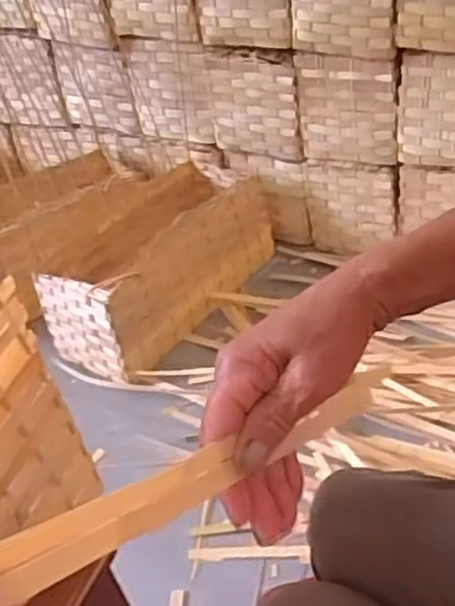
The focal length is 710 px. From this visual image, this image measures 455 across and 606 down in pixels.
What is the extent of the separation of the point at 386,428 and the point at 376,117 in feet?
1.735

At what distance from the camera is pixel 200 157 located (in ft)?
4.627

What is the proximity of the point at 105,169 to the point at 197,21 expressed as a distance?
1.359 ft

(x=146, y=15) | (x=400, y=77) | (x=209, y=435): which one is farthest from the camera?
(x=146, y=15)

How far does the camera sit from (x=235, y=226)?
4.284ft

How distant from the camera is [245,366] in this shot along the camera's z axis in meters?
0.390

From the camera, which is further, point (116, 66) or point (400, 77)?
point (116, 66)

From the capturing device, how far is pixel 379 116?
47.57 inches

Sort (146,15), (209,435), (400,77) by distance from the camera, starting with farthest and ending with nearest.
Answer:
1. (146,15)
2. (400,77)
3. (209,435)

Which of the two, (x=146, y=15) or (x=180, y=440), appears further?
(x=146, y=15)

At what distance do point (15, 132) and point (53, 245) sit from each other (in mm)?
399

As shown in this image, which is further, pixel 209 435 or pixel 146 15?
pixel 146 15

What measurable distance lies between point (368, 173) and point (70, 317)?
0.585m

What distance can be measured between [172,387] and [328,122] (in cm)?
53.9

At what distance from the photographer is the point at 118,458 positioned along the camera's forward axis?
113.6 centimetres

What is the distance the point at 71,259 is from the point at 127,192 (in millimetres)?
177

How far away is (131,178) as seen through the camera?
140.0 cm

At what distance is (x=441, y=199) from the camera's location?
1.259m

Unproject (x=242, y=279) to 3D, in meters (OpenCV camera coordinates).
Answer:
(0.029, -0.047, 1.385)

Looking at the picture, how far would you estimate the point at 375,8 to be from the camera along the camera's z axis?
1.069m

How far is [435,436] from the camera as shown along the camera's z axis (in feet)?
3.512

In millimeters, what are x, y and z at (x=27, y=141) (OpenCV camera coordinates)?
(-450, -366, 1609)

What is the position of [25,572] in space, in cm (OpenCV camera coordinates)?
(-7.9, 10.5, 30.5)
